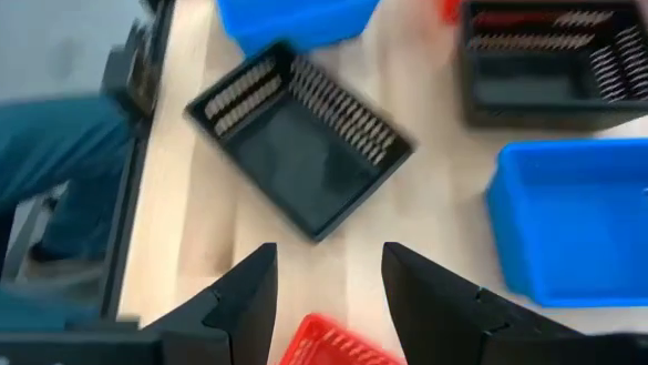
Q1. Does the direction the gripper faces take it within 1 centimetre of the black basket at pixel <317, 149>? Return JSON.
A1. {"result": false}

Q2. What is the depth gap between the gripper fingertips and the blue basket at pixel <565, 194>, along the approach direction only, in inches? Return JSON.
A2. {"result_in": 7.4}

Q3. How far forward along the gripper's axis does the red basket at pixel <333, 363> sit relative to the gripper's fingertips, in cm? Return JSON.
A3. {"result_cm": 10.9}

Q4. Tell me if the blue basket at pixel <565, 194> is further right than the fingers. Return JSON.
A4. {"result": true}

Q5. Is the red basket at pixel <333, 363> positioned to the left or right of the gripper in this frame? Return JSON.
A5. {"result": "right"}

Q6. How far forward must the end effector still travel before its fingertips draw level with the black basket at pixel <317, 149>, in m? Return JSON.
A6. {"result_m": 0.228}

